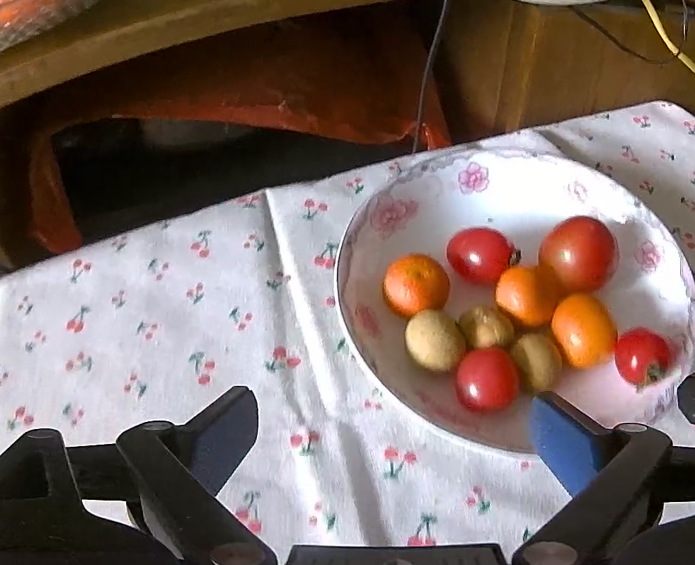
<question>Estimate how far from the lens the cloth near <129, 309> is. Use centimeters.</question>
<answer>27.9 cm</answer>
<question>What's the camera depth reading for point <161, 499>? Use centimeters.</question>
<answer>7.5 cm</answer>
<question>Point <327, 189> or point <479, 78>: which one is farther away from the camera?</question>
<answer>Point <479, 78></answer>
